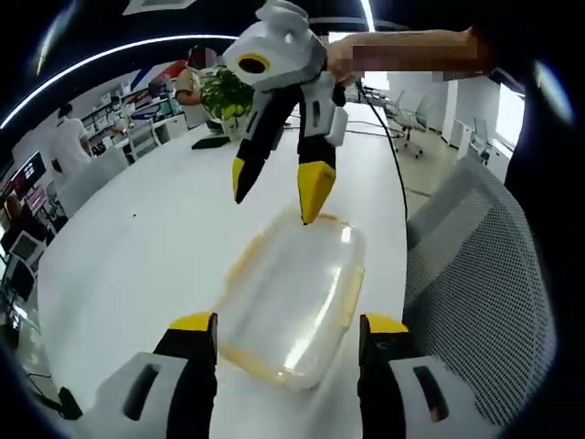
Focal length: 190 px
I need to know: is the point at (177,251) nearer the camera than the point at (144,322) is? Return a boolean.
False
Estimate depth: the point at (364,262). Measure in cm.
Approximately 25.4 cm.
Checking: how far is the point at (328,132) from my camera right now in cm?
The point at (328,132) sits about 12.4 cm away.
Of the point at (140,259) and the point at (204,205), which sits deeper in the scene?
I'd go with the point at (204,205).
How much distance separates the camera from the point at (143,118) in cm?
Close to 337.2 cm.
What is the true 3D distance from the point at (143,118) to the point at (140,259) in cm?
approx 551.8 cm
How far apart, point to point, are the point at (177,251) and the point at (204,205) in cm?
12.4 cm
